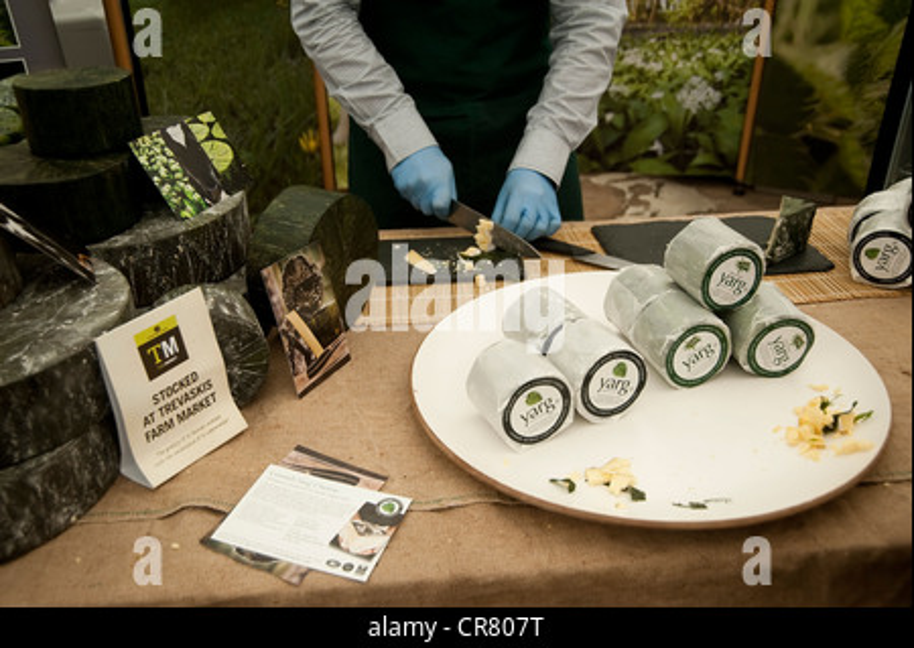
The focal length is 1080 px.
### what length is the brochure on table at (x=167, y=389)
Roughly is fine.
about 0.2 metres

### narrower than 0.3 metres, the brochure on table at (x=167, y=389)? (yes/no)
yes

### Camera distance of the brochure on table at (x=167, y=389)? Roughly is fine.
about 1.2 metres

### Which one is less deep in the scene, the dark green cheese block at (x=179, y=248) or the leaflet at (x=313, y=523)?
the leaflet

